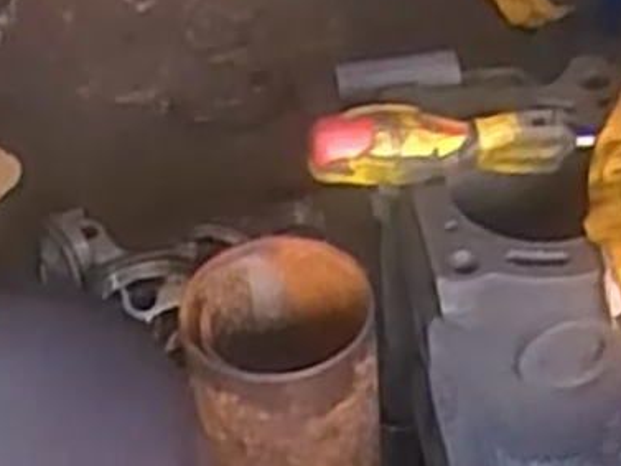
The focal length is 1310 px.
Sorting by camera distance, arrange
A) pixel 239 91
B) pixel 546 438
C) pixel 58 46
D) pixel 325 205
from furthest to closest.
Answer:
1. pixel 58 46
2. pixel 239 91
3. pixel 325 205
4. pixel 546 438

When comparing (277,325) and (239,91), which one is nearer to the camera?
(277,325)

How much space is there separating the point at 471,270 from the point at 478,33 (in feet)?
2.00

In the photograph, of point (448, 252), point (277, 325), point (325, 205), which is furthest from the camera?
point (325, 205)

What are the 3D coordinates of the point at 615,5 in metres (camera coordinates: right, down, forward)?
(0.233, -0.175, 0.991)

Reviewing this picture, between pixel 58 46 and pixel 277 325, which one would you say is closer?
pixel 277 325

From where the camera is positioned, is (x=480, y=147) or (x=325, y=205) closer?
(x=480, y=147)

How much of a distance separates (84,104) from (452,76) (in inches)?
20.94

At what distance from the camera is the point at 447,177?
59.3 cm

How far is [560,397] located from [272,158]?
1.411ft

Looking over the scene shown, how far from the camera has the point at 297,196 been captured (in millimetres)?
955

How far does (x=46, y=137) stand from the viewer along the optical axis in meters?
1.11

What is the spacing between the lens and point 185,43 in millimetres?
1152

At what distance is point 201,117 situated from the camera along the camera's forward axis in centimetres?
108.4

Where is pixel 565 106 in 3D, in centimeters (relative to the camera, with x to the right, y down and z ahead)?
(12.1, -6.0, 61.4)

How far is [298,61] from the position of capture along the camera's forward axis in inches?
43.79

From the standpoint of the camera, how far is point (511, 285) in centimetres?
55.1

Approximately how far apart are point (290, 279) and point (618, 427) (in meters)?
0.19

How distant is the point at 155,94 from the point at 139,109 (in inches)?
0.78

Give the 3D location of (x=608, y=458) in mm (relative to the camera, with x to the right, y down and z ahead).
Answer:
(146, 111, 630)

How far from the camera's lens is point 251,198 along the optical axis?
987 millimetres

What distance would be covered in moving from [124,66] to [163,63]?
4.9 centimetres

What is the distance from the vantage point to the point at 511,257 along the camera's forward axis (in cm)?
55.6
